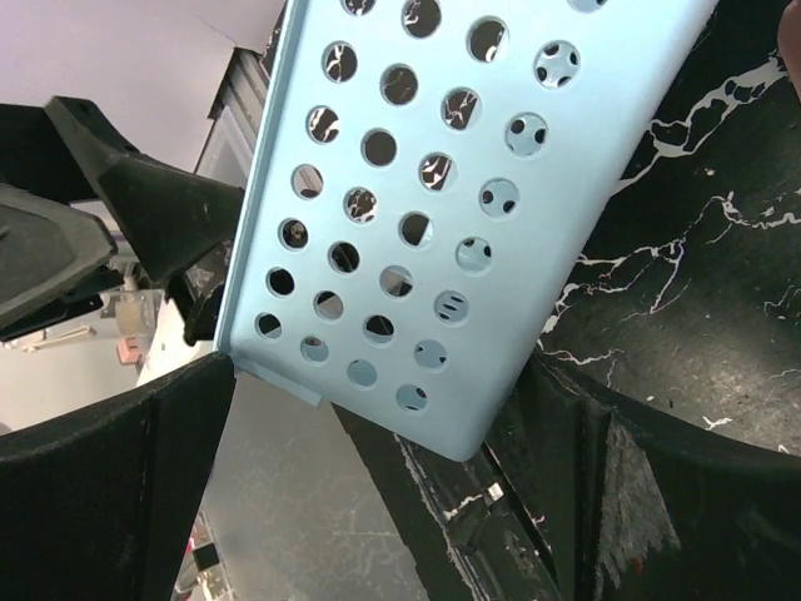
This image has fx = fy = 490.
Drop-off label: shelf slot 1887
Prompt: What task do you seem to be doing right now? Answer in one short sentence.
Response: Gripping and moving a light blue plastic basket with round holes.

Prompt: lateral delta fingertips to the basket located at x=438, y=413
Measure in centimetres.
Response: right 1.8 centimeters

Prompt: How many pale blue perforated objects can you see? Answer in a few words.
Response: Just one.

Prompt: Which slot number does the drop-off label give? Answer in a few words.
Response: Slot 1887.

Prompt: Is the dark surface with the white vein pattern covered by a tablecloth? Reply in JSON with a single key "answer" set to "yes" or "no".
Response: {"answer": "no"}

